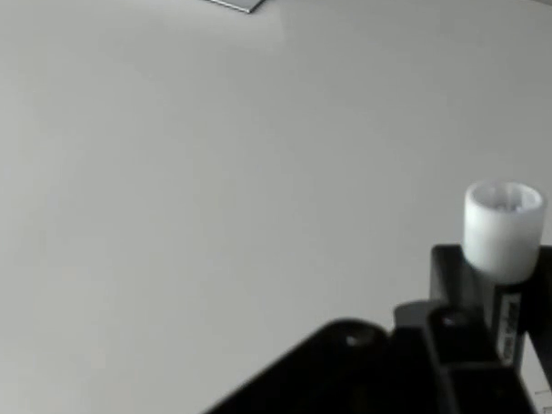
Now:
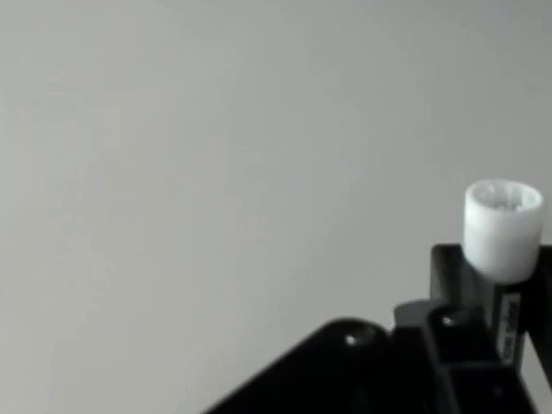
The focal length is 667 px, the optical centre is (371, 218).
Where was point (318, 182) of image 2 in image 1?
[168, 364]
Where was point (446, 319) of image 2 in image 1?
on the gripper
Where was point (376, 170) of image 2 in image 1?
[227, 340]
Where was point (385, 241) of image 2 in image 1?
out of view
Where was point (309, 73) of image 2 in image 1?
[173, 216]
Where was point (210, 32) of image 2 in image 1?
[79, 175]
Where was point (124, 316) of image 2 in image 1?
out of view
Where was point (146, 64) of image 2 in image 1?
[13, 230]
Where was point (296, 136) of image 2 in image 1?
[152, 305]
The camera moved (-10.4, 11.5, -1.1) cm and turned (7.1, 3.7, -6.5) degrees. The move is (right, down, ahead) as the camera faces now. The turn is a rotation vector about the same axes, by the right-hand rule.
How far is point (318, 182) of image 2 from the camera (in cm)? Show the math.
In image 1: (168, 364)
Lens distortion: small
Without the rotation = (168, 364) rotated by (-7.1, -3.7, 6.5) degrees = (91, 430)
Shift in y = 430 - 182 = 248 px
Pixels from centre = 430 - 218 = 212 px
Depth = (focal length × move down - pixels from centre × move ahead) / shift = (667 × 11.5 - 212 × (-1.1)) / 248 = (7670.5 - (-233.2)) / 248 = 7903.7 / 248 = 31.9 cm
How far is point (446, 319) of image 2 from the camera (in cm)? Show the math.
In image 1: it moves with the camera, so can't triangulate
Estimated depth ≈ 12.8 cm
